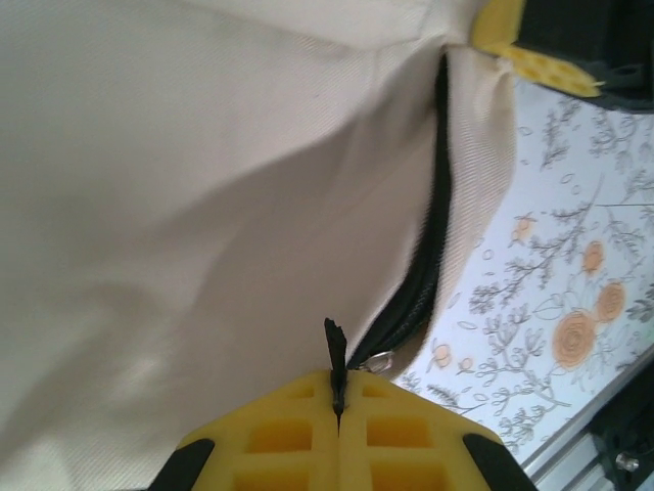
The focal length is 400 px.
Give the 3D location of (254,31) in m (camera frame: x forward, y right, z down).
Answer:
(0.162, -0.031, -0.088)

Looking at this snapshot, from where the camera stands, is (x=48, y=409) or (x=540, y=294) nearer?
(x=48, y=409)

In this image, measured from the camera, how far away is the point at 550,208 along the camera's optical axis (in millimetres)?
242

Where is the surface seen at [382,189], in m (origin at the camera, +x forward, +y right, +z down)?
(0.178, 0.023, -0.025)

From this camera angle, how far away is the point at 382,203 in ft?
0.58

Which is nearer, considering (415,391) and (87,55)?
(87,55)

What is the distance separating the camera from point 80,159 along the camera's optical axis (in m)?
0.15

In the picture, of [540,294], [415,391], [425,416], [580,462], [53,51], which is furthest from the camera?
[580,462]

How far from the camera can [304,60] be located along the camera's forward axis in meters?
0.17

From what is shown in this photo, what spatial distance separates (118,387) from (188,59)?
13.2 cm

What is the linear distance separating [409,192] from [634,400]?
25.4cm

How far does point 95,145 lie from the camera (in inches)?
5.81

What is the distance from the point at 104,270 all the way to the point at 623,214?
12.22 inches

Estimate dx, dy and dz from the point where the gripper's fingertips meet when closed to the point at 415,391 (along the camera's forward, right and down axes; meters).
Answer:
(0.124, 0.045, 0.045)

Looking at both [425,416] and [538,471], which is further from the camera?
[538,471]

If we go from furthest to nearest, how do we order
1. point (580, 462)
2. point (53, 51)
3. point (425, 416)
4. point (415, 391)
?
point (580, 462), point (415, 391), point (53, 51), point (425, 416)

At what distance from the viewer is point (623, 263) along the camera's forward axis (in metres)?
0.27

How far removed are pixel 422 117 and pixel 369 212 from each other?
5.3 centimetres

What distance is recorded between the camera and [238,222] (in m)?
0.17

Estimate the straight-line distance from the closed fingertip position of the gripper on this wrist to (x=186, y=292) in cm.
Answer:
9.5

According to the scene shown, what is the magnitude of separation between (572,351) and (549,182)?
0.12m

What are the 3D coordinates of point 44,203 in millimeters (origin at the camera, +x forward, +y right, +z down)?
(143, -104, -16)

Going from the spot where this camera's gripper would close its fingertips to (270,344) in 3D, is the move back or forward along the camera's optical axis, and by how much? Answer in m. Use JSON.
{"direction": "forward", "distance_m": 0.074}

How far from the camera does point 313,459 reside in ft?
0.19

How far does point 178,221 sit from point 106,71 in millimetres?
62

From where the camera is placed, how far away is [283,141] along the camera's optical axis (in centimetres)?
16.6

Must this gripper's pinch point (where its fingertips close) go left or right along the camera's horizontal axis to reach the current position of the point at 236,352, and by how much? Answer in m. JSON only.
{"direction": "left", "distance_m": 0.041}
